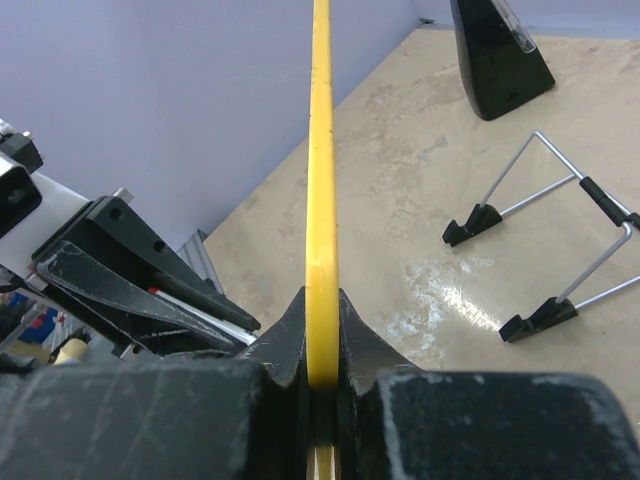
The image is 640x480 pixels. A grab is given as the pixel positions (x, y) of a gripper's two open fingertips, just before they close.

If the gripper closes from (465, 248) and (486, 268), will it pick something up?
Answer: No

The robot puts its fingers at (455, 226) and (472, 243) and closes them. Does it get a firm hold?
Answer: Yes

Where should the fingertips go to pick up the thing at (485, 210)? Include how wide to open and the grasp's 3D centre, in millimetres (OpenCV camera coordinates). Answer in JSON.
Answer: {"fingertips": [[468, 210], [492, 240]], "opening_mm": 61, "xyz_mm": [191, -27, 495]}

